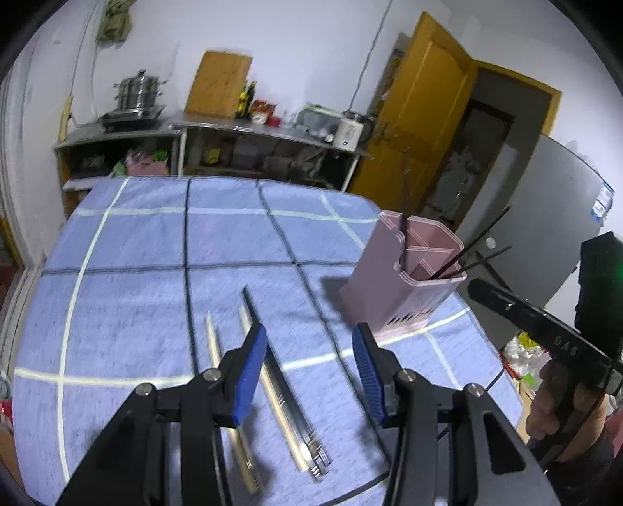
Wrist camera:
Estimate the true distance between the spot at pixel [312, 65] and the bench near [129, 249]. Give it in cm.
=> 163.5 cm.
Range to the spot at pixel [273, 157], in cm?
=> 146.7 cm.
So which is further, the separate pale bamboo stick near [213, 342] or the bench near [129, 249]?
=> The bench.
Give me the depth of the spot at pixel [505, 303]. Give it in cm.
=> 13.1 cm.
From the camera's point of view, which is nearer: the spot at pixel [467, 368] or the spot at pixel [217, 97]?
=> The spot at pixel [467, 368].
Report the point-to-point distance between the spot at pixel [410, 268] and the separate pale bamboo stick near [213, 342]. Give it in cm.
=> 25.9 cm.
